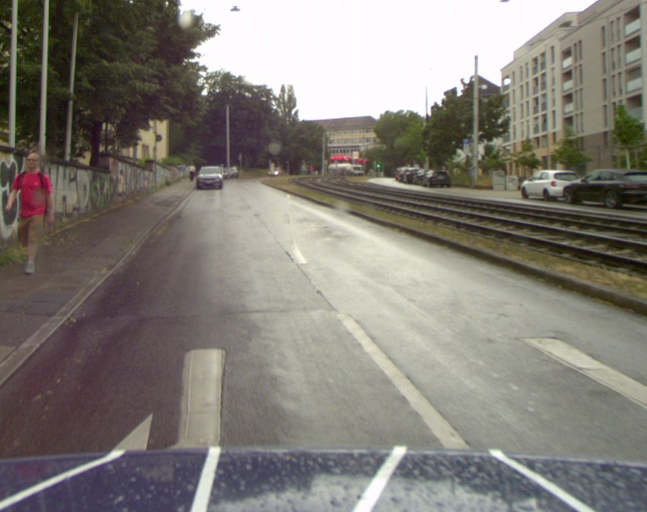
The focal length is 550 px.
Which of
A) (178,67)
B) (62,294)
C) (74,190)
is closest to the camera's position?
(62,294)

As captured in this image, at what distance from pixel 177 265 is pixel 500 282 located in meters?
4.98

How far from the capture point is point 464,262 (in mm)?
9944

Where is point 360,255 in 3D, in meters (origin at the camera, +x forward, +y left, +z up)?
(10.64, -0.56, 0.04)

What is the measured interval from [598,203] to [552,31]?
66664 millimetres

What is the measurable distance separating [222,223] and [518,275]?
970 centimetres

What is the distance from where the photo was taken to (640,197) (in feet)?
77.6

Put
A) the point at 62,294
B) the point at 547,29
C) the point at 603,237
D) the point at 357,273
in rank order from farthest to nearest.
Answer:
1. the point at 547,29
2. the point at 603,237
3. the point at 357,273
4. the point at 62,294

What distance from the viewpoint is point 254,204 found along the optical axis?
2372 cm

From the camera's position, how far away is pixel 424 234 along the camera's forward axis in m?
13.2

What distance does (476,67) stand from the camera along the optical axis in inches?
1831

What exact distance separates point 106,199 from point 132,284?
31.1ft

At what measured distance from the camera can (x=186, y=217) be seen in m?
17.4

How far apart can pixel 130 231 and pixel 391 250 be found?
6.14 meters

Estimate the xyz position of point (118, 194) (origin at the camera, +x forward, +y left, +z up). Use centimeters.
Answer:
(1830, 732, 210)

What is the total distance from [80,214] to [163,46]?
10142 mm

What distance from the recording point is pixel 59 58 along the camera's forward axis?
16.1 metres

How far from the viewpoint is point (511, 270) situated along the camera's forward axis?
8.70 meters

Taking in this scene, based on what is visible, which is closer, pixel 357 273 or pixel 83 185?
pixel 357 273

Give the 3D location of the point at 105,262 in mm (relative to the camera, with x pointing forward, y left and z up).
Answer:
(9080, 3822, -150)

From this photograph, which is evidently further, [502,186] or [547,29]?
[547,29]

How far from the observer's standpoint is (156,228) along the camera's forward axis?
13.8m
